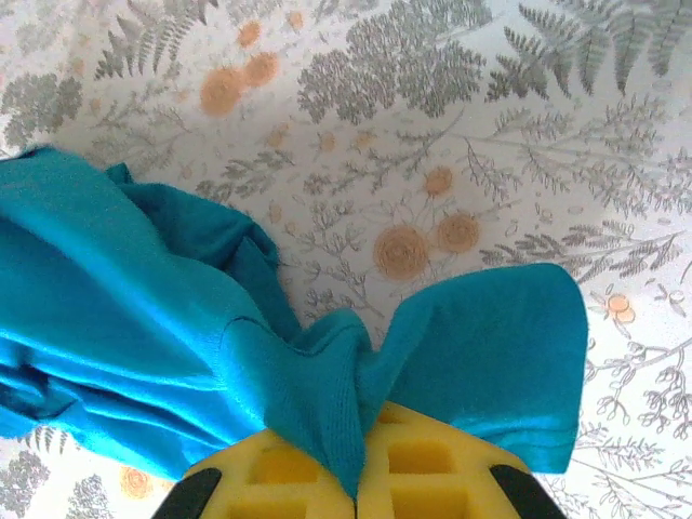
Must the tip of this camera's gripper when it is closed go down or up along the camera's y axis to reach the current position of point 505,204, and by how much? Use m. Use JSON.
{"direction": "up", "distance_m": 0.071}

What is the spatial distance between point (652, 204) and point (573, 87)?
0.089 metres

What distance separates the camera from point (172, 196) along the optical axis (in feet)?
1.138

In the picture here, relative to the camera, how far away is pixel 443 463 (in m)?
0.070

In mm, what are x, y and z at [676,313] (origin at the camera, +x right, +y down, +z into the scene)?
(186, 31, 237)

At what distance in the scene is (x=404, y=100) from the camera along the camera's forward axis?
309 millimetres

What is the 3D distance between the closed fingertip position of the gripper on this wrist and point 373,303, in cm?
20.6

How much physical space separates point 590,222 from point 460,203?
80mm

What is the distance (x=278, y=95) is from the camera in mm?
348

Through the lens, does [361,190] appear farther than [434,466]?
Yes

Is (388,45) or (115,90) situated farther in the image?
(115,90)

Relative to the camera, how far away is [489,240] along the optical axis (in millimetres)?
277

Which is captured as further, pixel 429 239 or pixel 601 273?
pixel 429 239

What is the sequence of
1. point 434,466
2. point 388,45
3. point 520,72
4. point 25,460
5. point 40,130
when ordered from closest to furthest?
point 434,466 < point 520,72 < point 388,45 < point 25,460 < point 40,130

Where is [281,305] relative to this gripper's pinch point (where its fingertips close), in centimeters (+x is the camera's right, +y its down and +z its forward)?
(-5.1, -0.1, 21.9)

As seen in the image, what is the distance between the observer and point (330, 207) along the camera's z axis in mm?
320

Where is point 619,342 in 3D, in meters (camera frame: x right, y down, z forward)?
(0.158, 0.049, 0.245)

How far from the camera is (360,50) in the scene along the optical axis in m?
0.327

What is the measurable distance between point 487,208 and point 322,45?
0.189 m

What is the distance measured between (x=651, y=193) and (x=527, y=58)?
0.118 meters

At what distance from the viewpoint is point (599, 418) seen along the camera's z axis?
0.243 m

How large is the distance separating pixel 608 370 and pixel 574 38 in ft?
0.696

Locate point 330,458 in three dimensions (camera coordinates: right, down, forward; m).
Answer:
(-0.003, 0.032, 0.067)

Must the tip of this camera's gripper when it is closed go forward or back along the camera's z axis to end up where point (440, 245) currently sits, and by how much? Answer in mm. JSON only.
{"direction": "forward", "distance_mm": 194}

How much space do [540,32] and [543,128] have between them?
0.221 ft

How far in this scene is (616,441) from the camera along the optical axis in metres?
0.239

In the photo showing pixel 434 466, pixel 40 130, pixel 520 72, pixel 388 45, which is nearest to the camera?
pixel 434 466
